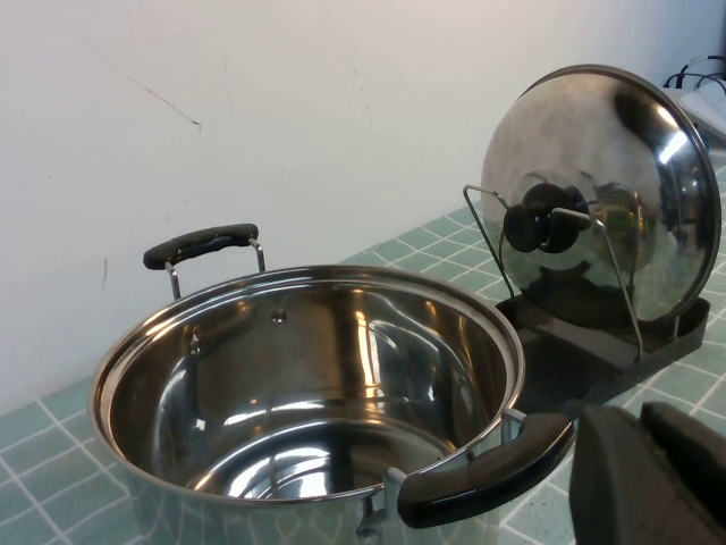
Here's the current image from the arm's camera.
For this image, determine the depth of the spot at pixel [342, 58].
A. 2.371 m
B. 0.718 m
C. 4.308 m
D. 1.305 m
B.
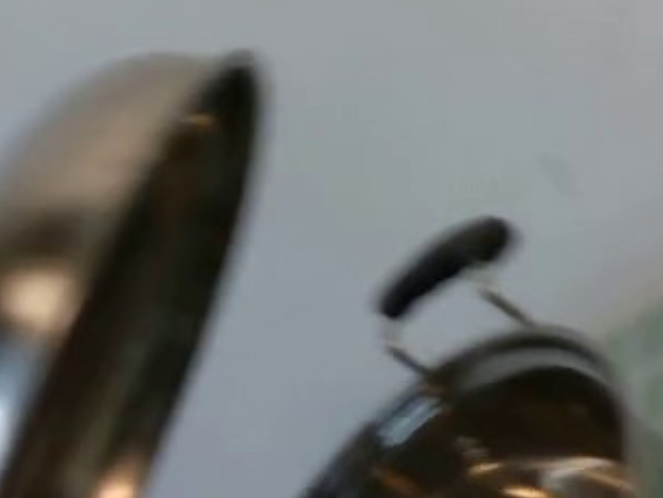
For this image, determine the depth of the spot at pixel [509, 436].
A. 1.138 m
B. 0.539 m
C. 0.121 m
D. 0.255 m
B.
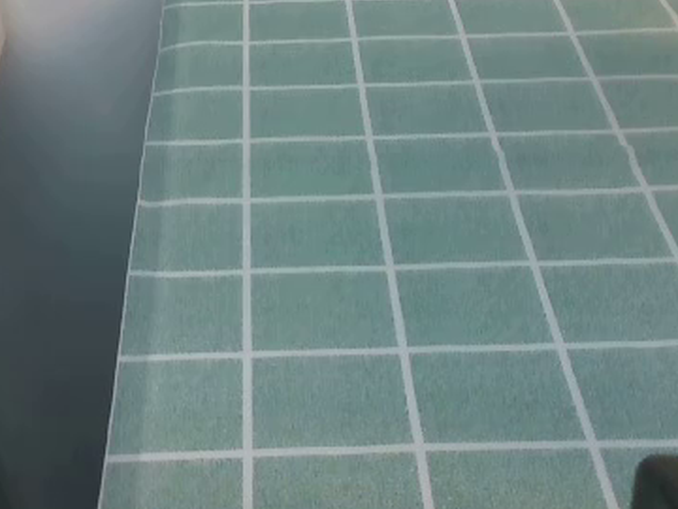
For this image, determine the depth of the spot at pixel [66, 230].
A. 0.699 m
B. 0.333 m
A.
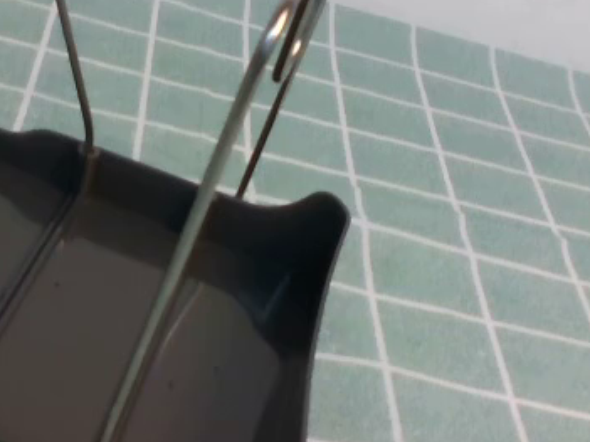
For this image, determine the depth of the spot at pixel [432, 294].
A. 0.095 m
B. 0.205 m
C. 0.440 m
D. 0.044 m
C.
